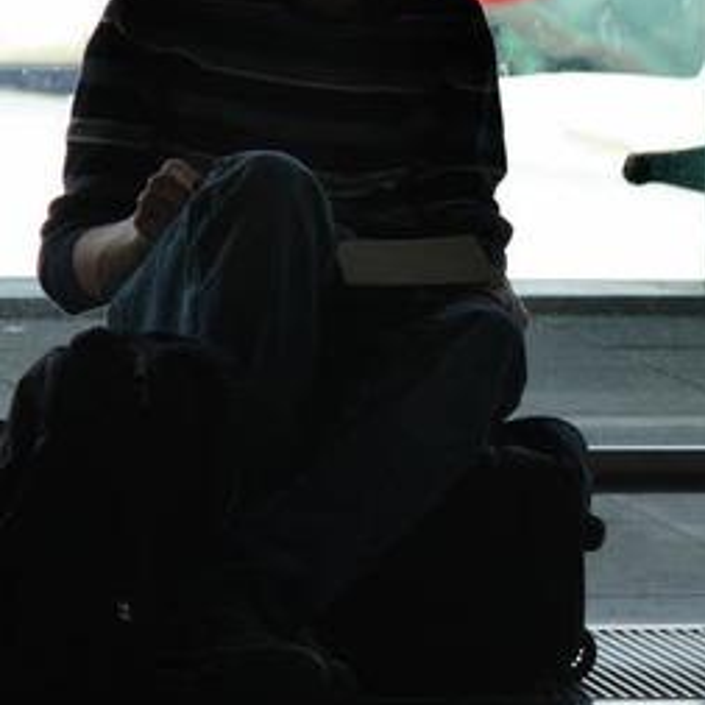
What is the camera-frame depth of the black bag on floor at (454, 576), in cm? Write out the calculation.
Edges: (513, 417), (513, 692)
Real size across the line of sight ≈ 28.3 cm
Size in pixels = 692 - 417 = 275 px
Focal length ≈ 7070 px
Depth = focal length * real size / size in pixels = 7070 * 28.3 / 275 = 727.6 cm
